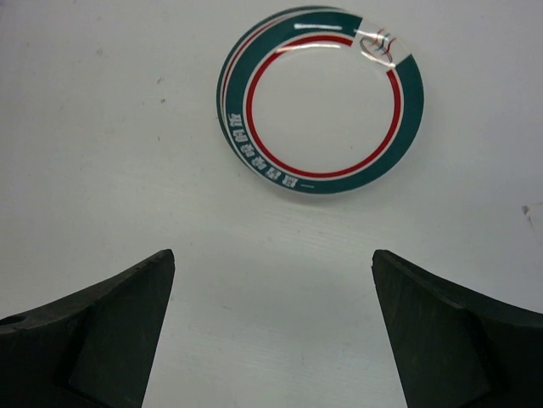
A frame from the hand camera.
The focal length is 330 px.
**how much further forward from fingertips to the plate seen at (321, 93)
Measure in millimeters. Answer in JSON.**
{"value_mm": 254}

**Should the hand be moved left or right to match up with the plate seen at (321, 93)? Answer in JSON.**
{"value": "right"}

